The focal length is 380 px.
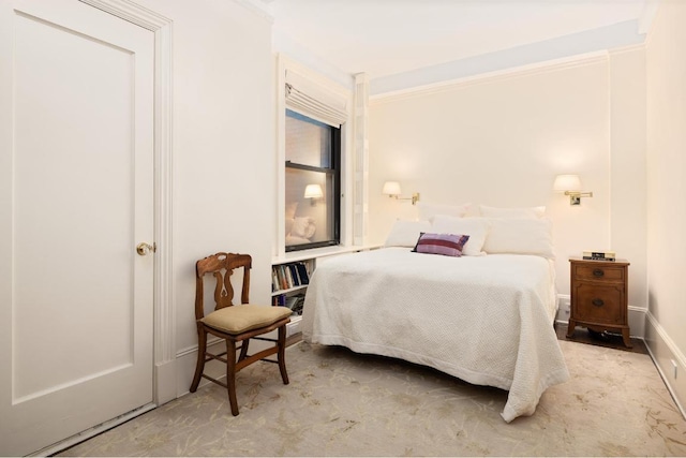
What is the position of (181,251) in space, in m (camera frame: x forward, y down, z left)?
(2.24, 0.13, 0.95)

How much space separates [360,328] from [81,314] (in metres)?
1.62

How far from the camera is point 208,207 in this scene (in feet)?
7.86

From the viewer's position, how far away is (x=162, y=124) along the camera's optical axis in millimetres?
2105

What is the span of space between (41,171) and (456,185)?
3.73 metres

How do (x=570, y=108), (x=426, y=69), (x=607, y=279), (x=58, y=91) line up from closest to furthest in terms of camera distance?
(x=58, y=91), (x=607, y=279), (x=570, y=108), (x=426, y=69)

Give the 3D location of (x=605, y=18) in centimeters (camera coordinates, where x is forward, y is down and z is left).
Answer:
(328, -181, -226)

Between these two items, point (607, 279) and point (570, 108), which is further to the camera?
point (570, 108)

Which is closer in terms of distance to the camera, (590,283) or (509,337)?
(509,337)

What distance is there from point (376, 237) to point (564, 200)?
2147 mm

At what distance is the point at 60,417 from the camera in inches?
68.2

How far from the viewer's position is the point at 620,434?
1814 mm

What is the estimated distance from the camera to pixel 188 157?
2260mm

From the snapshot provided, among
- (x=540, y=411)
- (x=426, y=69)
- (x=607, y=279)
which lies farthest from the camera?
(x=426, y=69)

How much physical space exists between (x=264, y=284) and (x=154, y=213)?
3.31ft

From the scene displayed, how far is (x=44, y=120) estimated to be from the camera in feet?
5.52

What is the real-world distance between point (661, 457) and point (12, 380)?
2.79 meters

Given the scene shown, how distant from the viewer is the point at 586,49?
3533 millimetres

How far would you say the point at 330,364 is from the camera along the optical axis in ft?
8.82

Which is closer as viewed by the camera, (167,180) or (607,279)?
(167,180)

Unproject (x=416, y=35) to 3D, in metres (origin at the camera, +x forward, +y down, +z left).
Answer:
(3.57, -1.81, -0.69)

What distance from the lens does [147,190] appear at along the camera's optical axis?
6.81 feet

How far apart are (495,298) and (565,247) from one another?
2070mm
